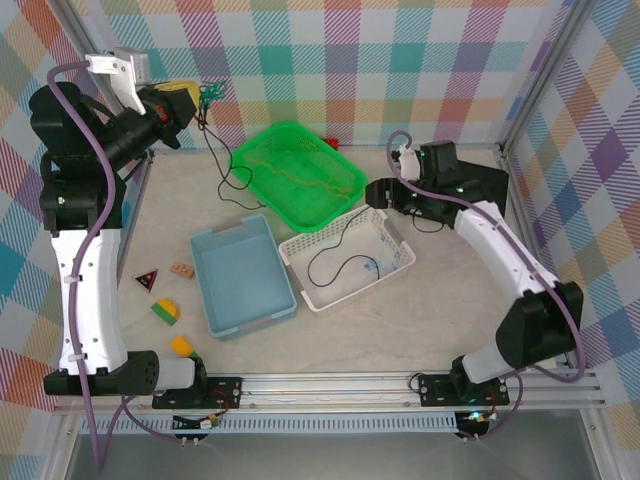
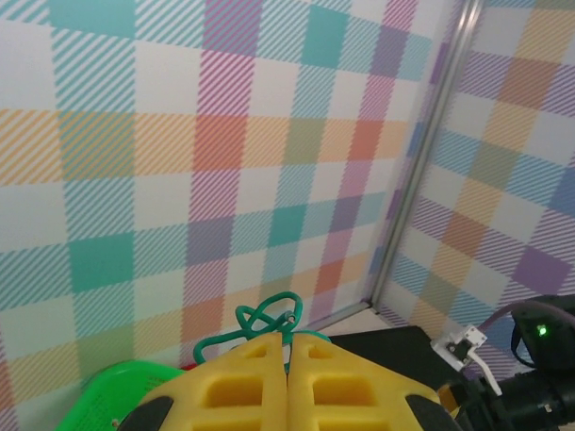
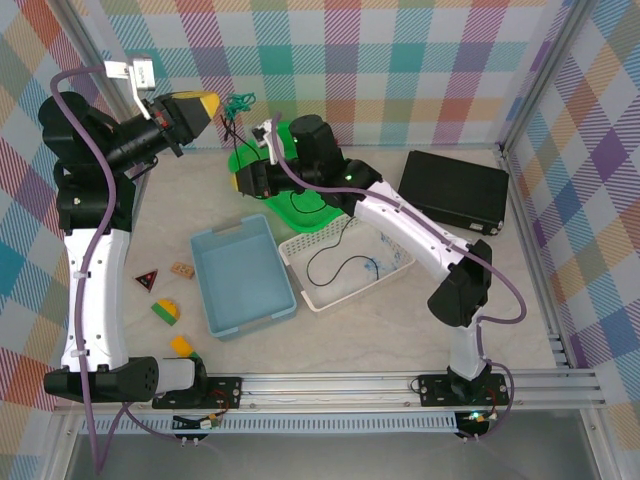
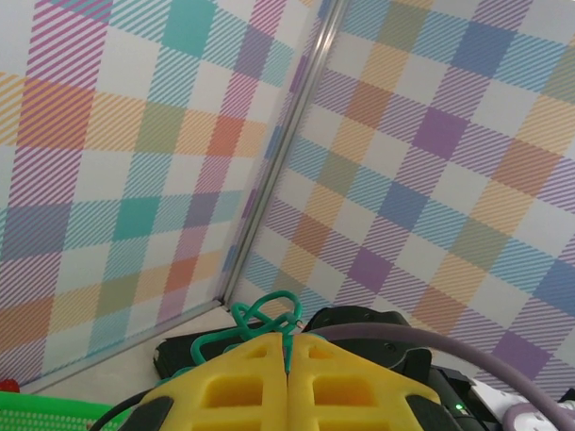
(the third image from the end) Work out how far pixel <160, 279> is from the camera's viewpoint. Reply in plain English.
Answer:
61.6cm.
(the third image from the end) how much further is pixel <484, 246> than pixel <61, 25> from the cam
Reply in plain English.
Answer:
That's about 46.9cm.
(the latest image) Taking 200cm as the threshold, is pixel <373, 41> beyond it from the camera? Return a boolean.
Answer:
false
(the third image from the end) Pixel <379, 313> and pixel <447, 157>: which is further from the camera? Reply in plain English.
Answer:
Pixel <379, 313> sits farther back.
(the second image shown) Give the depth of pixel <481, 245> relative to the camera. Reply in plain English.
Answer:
86.3cm, roughly.
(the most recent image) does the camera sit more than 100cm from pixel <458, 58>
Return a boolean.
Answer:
false
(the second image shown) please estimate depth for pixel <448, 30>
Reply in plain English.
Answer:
80.7cm, roughly.
